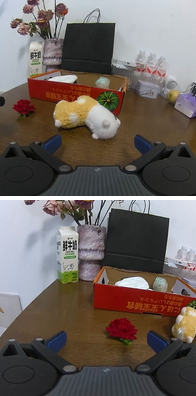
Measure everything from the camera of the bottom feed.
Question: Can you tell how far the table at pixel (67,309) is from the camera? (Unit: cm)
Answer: It's about 32.0 centimetres away.

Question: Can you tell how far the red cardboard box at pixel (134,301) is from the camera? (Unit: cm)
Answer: It's about 31.0 centimetres away.

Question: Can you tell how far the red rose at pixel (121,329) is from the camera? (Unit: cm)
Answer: It's about 22.0 centimetres away.

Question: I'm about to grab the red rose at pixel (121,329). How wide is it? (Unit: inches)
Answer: It's about 2.0 inches across.

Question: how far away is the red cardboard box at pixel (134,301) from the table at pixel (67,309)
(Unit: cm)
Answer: I get 17.6 centimetres.

